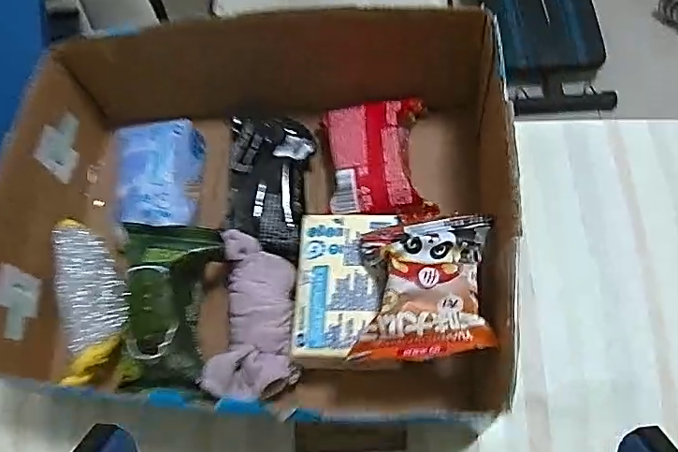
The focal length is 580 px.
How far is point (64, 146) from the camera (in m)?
0.399
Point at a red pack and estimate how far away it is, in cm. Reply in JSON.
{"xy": [366, 138], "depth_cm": 37.7}
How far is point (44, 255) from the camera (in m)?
0.379
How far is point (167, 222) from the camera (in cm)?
37.5
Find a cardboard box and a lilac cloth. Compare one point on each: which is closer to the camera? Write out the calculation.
Cardboard box: at (293, 62), depth ~ 39.3 cm
Lilac cloth: at (256, 366), depth ~ 32.6 cm
Depths: 32.6 < 39.3
Closer to the camera: lilac cloth
